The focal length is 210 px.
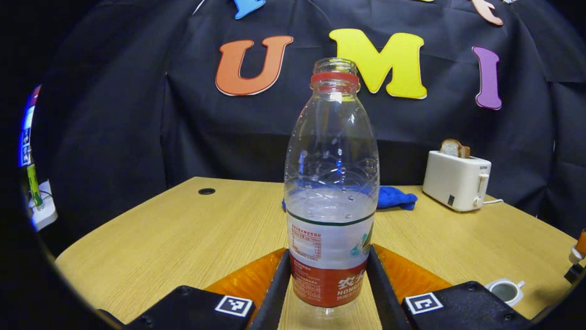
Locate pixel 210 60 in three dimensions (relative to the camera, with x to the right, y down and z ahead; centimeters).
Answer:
(-33.3, -43.6, 62.3)

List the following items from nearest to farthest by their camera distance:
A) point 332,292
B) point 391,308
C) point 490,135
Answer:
1. point 391,308
2. point 332,292
3. point 490,135

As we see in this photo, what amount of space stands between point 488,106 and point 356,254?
0.79 metres

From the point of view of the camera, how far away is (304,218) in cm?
9.9

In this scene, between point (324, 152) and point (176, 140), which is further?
point (176, 140)

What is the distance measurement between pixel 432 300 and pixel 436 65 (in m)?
0.72

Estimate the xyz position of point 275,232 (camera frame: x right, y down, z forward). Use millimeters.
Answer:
(-35, 135, 341)

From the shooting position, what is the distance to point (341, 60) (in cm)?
10.1

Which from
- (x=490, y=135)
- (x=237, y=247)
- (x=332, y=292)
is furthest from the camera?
(x=490, y=135)

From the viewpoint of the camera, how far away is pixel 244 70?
0.61 metres

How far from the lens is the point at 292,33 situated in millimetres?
568

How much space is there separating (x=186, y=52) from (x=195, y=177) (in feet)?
1.88

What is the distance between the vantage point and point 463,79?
1.447ft

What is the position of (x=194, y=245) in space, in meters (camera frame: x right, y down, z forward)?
(-0.167, 0.143, 0.278)

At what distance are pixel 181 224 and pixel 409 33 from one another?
2.882ft

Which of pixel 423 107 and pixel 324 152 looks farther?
pixel 423 107

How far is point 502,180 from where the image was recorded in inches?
18.05

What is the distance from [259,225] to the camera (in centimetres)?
36.6

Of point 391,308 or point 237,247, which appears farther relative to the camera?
point 237,247

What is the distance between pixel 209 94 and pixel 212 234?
0.54m

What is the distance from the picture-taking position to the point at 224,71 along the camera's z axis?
61.8cm

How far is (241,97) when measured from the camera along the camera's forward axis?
61.6 cm

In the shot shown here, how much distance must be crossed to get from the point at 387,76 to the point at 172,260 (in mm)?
707
